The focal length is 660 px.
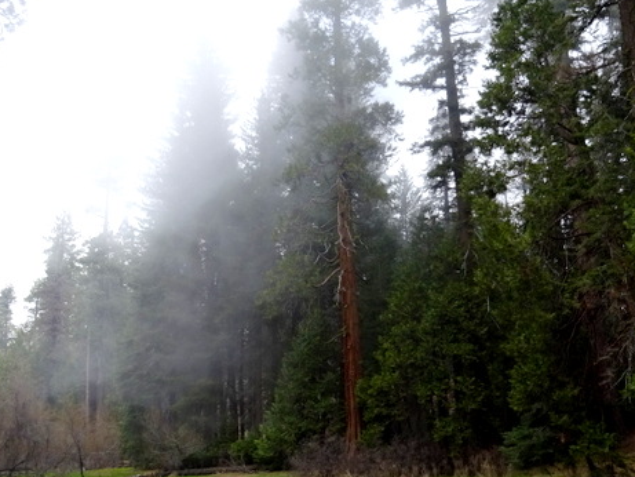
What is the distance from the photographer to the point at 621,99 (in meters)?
13.0

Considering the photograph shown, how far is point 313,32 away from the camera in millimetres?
30418

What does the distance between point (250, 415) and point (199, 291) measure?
306 inches

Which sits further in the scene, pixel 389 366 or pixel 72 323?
pixel 72 323

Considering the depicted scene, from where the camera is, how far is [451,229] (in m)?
25.1

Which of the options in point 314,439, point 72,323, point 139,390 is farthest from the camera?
point 72,323

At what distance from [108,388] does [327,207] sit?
2960cm

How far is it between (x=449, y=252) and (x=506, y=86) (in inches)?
420

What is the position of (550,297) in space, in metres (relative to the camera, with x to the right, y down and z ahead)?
(5.44, 1.36, 15.19)

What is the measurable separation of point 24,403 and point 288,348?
12.4 meters

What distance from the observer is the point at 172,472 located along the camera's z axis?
31223 millimetres

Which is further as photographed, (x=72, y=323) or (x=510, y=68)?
(x=72, y=323)

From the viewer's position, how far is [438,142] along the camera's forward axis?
81.7 feet

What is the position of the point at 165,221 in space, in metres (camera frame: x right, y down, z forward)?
(-9.01, -1.05, 40.44)

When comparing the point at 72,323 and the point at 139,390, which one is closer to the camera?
the point at 139,390

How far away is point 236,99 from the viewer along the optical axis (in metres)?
45.0

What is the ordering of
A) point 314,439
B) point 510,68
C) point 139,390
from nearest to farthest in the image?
point 510,68 → point 314,439 → point 139,390

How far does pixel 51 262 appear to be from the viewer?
2556 inches

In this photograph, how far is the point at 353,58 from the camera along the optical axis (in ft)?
96.7

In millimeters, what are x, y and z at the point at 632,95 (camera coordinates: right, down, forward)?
(6031, -2724, 12272)

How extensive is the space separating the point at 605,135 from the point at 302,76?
21112 mm

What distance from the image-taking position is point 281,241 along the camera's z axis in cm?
2893

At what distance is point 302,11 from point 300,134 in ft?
19.3
